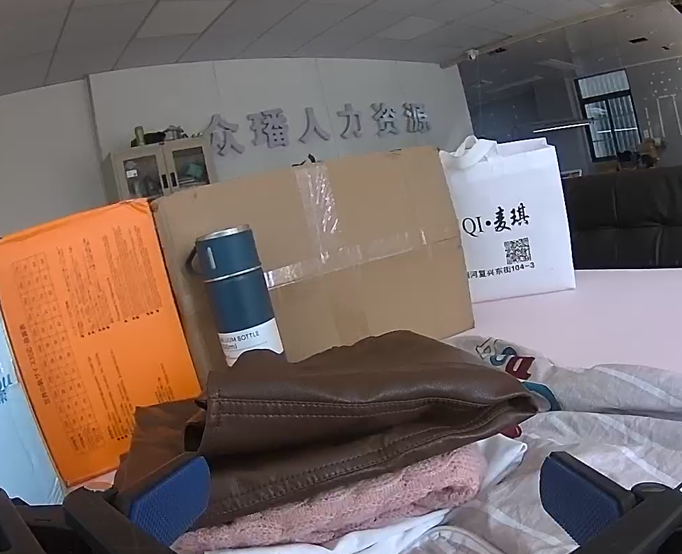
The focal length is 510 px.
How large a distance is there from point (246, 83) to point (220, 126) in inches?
20.57

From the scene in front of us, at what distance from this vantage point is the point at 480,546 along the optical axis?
0.255 m

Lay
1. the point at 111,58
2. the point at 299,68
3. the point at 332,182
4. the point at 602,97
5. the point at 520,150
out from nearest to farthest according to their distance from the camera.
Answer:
1. the point at 332,182
2. the point at 520,150
3. the point at 111,58
4. the point at 299,68
5. the point at 602,97

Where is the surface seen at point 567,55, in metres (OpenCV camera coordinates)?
(2.794, -2.889, 5.665)

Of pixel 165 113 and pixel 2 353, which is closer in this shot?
pixel 2 353

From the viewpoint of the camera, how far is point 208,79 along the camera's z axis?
4.334 m

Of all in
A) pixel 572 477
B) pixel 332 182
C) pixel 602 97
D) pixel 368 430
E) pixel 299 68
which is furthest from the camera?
pixel 602 97

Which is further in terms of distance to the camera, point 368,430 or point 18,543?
point 368,430

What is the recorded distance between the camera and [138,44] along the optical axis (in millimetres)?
3490

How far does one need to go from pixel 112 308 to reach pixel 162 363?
3.37 inches

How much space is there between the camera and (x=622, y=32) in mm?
4912

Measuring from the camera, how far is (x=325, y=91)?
5.101 m

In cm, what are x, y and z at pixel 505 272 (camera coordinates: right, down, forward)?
(28.3, -1.0, 86.1)

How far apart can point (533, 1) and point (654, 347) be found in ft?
15.854

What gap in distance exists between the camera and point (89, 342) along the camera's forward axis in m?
0.522

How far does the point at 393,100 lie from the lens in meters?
5.655

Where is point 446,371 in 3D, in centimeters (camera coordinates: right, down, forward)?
(6.1, 5.4, 28.9)

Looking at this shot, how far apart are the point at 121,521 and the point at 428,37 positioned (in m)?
5.644

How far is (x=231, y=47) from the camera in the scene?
4.190 meters

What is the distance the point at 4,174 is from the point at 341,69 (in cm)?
349.3

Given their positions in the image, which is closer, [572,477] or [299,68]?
[572,477]

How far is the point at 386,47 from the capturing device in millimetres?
5184

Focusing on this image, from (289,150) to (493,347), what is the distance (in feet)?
15.038
